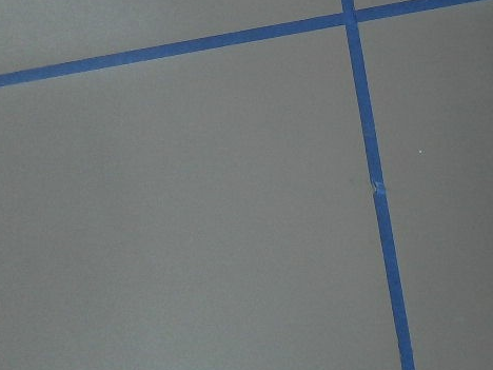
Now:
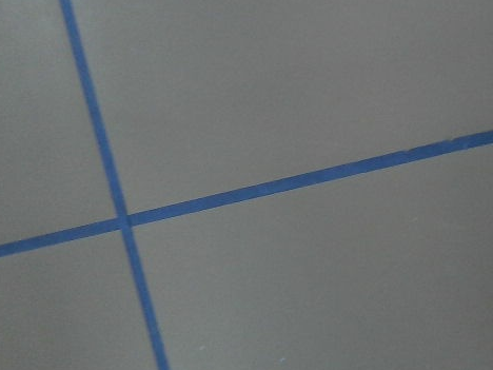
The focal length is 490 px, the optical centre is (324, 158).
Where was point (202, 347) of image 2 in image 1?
[420, 154]
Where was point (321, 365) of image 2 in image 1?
out of view
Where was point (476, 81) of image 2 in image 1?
out of view
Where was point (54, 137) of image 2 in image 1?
out of view
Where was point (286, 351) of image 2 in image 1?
out of view
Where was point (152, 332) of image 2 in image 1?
[366, 137]
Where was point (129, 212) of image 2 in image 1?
[355, 7]
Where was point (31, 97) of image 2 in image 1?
out of view
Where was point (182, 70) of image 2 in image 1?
out of view
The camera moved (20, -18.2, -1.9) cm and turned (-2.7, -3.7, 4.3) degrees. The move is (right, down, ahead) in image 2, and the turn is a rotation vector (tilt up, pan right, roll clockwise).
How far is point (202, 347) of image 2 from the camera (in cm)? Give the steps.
Same point in image 1: (420, 154)
Lens distortion: small
Without the rotation = (420, 154) rotated by (2.7, 3.7, -4.3) degrees = (452, 122)
Shift in x = 452 - 202 = 250 px
Pixels from centre = 452 - 324 = 128 px
Depth = (focal length * move right - pixels from centre * move ahead) / shift = (490 * 20 - 128 * (-1.9)) / 250 = (9800 - (-243.2)) / 250 = 10043.2 / 250 = 40.2 cm
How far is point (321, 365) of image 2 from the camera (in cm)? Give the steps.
Same point in image 1: out of view, so can't triangulate
Estimated depth ~ 38.9 cm
